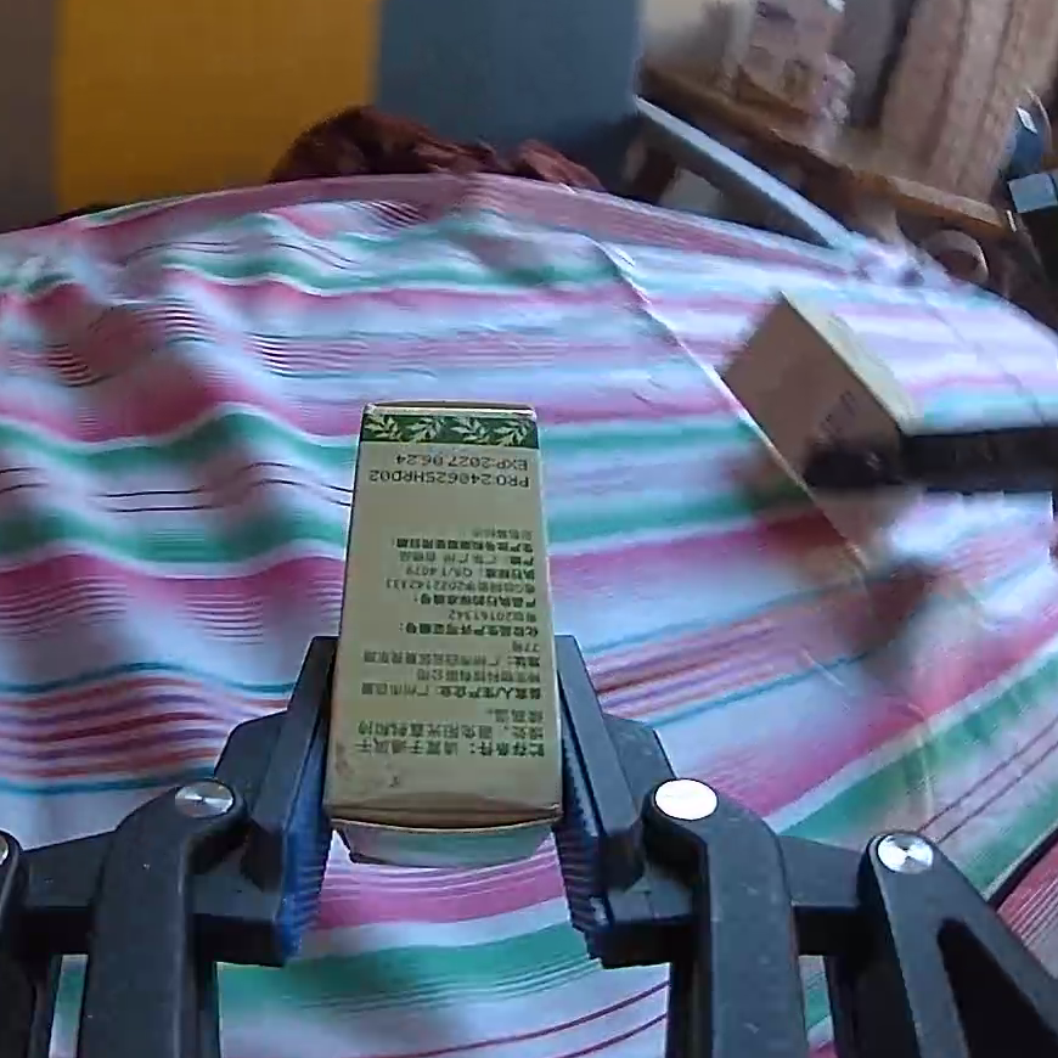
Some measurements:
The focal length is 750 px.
To place the narrow gold-tan box @ <446, 584> at the striped cloth @ <215, 365>, the robot would have to move it horizontally to the left in the image.
the depth move for the striped cloth @ <215, 365> to reach the narrow gold-tan box @ <446, 584>, relative to the camera, is closer
Vertical direction in the photo, the narrow gold-tan box @ <446, 584> to the striped cloth @ <215, 365>: up.
